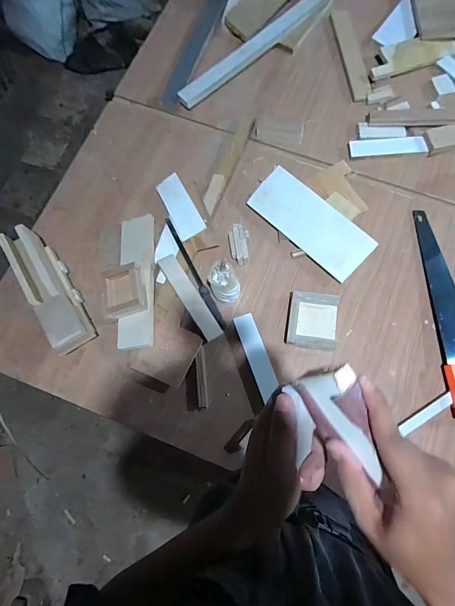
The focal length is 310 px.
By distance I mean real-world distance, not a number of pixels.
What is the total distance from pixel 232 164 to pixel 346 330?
20.23 inches

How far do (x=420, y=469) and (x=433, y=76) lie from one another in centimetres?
112.2

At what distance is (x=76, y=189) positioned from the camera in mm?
896

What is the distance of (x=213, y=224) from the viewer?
2.589 ft

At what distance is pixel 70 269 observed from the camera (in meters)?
0.80

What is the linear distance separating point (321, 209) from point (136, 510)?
1.43m

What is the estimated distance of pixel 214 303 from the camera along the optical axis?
0.74 m

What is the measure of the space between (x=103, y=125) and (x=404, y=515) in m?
1.09

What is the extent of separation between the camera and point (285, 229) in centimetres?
77.2

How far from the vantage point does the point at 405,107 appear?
0.86 m

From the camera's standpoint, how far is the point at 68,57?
213.3cm

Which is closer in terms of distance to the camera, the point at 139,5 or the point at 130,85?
the point at 130,85

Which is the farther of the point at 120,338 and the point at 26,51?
the point at 26,51

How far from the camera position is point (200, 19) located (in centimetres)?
100.3

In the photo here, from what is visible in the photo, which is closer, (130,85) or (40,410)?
(130,85)

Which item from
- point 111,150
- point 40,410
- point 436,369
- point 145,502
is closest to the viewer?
point 436,369

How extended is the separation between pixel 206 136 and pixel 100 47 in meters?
1.87

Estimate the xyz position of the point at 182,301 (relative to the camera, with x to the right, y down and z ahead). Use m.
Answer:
(-0.094, 0.004, 0.709)

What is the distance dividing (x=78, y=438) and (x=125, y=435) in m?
0.23

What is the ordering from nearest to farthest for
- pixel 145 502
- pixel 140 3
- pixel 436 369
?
pixel 436 369
pixel 145 502
pixel 140 3

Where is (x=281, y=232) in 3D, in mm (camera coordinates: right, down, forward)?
(140, -164, 776)

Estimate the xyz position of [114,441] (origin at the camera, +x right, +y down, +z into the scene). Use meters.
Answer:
(-0.517, 0.662, 1.427)

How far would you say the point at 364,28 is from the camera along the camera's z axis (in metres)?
0.96
